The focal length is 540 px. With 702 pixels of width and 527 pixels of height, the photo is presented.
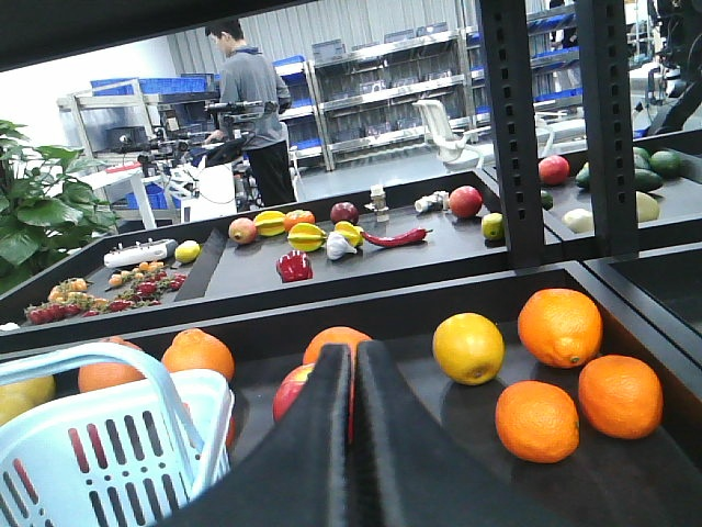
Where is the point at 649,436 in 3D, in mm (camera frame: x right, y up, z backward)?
(287, -177, -527)

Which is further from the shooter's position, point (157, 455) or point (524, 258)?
point (524, 258)

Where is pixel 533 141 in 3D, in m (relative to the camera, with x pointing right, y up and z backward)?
(0.261, 0.157, -0.776)

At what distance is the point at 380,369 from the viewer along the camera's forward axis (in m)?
0.10

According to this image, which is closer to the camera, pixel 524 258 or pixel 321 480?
pixel 321 480

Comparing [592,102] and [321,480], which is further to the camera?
[592,102]

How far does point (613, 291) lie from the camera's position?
69.6cm

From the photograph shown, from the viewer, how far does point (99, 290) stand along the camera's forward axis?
4.563 ft

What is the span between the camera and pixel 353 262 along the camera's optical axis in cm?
121.0

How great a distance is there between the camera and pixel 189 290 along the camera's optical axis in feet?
3.89

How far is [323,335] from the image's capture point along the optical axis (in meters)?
0.69

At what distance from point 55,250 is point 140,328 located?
1.63 m

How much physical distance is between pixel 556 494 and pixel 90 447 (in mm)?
417

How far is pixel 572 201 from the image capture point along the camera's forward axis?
130.3 centimetres

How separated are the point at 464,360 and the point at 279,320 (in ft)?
1.02

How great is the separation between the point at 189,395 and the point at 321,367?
1.408 ft

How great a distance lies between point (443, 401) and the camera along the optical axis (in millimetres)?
650

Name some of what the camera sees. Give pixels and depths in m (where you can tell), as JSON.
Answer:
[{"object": "basket", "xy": [111, 460], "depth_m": 0.502}, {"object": "person", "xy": [247, 77]}]
